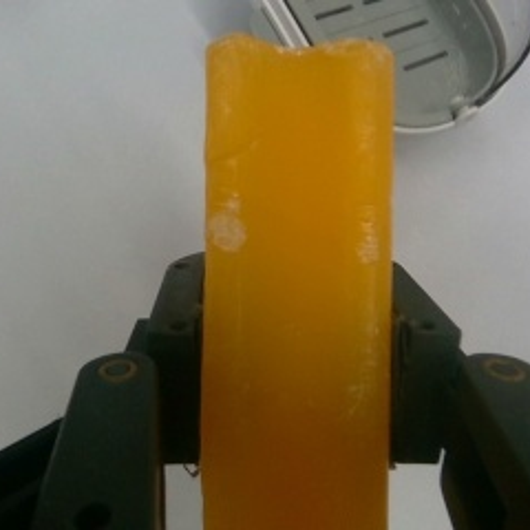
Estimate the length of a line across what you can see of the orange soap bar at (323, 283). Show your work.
Actual size ≈ 2.8 cm
Opposite edges: (206, 282), (389, 285)
Apparent size = √((389 − 206)² + (285 − 282)²) = 183 px
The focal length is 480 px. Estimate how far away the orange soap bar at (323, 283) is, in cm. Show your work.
Distance = focal length × actual size ÷ apparent size = 480 × 2.8 ÷ 183 = 7.3 cm
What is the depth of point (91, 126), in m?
0.226
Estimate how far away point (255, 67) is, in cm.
7.2
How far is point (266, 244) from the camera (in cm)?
7.3
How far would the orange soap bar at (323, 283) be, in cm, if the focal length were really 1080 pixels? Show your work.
Distance = focal length × actual size ÷ apparent size = 1080 × 2.8 ÷ 183 = 16.5 cm
